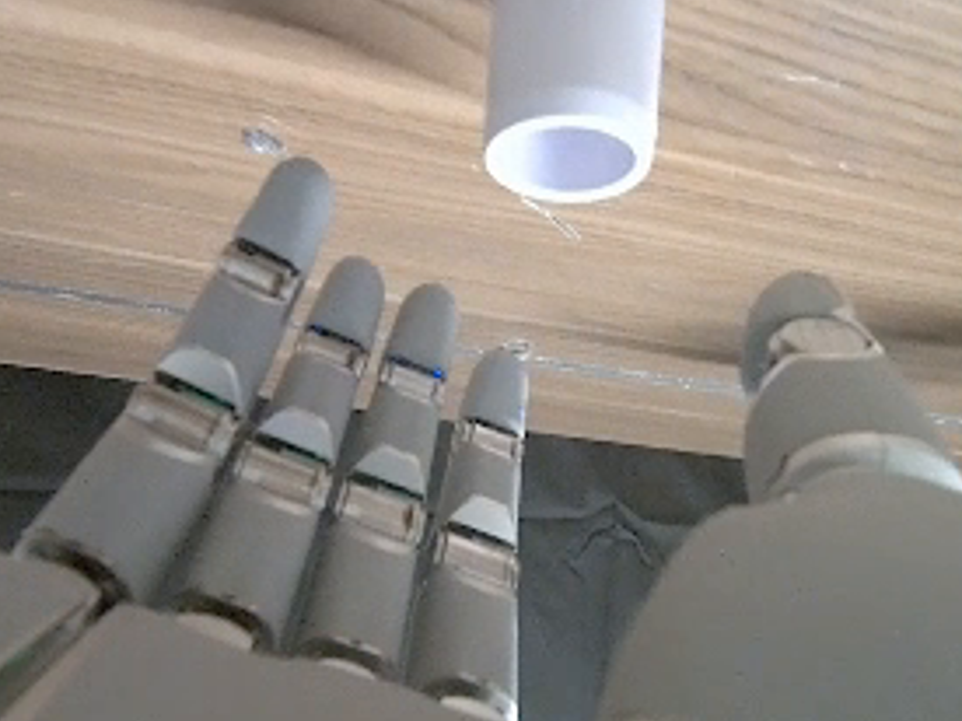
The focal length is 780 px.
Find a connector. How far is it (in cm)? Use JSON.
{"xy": [575, 36], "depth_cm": 13.6}
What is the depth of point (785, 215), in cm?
26.7
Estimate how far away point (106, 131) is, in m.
0.248
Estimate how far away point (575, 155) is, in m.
0.160
